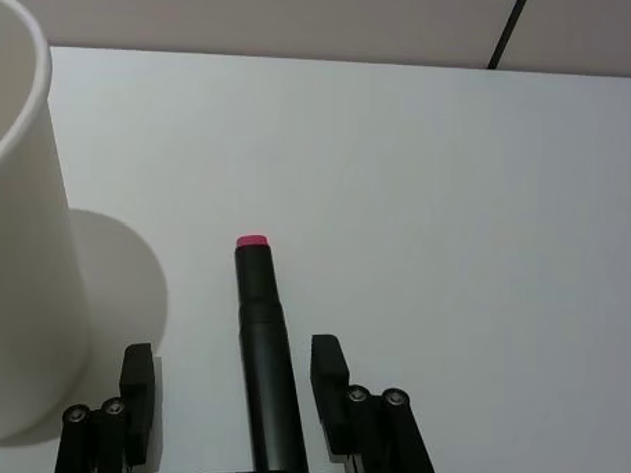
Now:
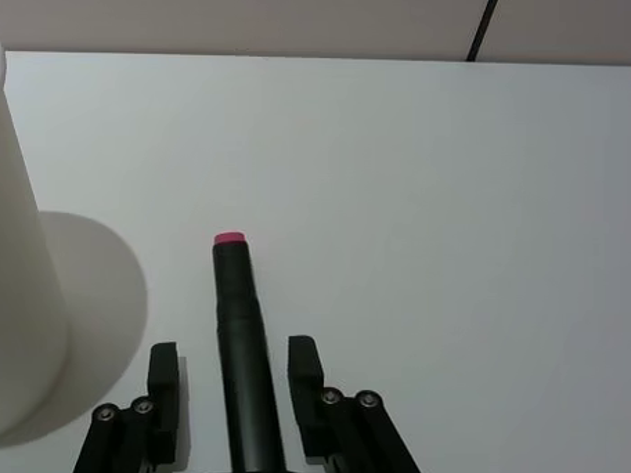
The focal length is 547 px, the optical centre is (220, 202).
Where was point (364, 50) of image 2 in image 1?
[385, 54]
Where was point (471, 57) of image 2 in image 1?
[492, 65]
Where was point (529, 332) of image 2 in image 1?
[548, 344]
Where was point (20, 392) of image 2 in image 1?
[42, 392]
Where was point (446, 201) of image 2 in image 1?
[466, 209]
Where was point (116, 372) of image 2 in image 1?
hidden
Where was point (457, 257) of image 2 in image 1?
[477, 267]
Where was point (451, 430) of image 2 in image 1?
[470, 441]
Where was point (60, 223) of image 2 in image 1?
[79, 221]
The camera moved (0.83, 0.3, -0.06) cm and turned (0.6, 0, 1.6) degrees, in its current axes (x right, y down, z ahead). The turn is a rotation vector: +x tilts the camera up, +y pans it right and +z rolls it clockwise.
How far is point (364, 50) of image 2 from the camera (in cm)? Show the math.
Match in image 1: (385, 54)
Lens distortion: small
With the camera's turn undone = (385, 54) rotated by (-0.6, 0, -1.6) degrees = (380, 56)
Parallax in x = 380 − 364 = 16 px
Pixels from centre = 380 − 220 = 160 px
Depth = (focal length × move right − pixels from centre × move ahead) / parallax = (547 × 0.83 − 160 × (-0.06)) / 16 = (454.01 − (-9.6)) / 16 = 463.61 / 16 = 29.0 cm
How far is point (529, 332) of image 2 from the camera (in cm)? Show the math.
Match in image 1: (548, 344)
Lens distortion: small
With the camera's turn undone = (548, 344) rotated by (-0.6, 0, -1.6) degrees = (553, 341)
Parallax in x = 553 − 529 = 24 px
Pixels from centre = 553 − 220 = 333 px
Depth = (focal length × move right − pixels from centre × move ahead) / parallax = (547 × 0.83 − 333 × (-0.06)) / 24 = (454.01 − (-19.98)) / 24 = 473.99 / 24 = 19.7 cm
